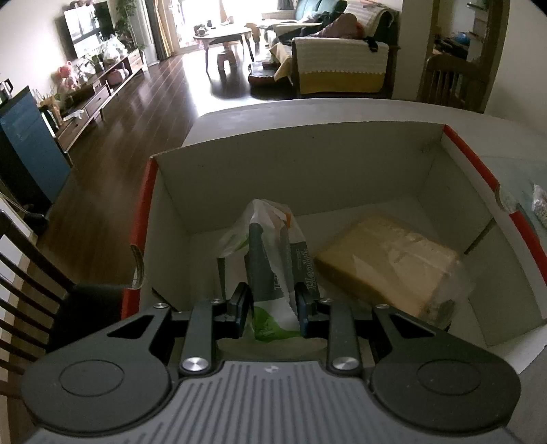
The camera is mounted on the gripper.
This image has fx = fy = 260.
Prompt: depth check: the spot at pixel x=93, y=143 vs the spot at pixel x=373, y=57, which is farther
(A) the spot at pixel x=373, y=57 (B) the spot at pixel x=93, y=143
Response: (B)

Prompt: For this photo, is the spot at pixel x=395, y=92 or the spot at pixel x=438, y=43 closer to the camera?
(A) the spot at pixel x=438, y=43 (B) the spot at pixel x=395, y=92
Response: (B)

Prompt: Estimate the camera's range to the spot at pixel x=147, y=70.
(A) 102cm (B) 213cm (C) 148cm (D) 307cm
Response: (D)

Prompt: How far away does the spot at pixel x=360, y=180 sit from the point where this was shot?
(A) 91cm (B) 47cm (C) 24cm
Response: (C)

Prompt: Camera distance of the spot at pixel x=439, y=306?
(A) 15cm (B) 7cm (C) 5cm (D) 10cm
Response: (A)

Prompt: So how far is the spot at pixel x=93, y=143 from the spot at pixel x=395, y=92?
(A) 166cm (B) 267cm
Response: (B)

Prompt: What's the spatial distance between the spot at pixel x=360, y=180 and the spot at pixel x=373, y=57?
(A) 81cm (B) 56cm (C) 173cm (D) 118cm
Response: (C)

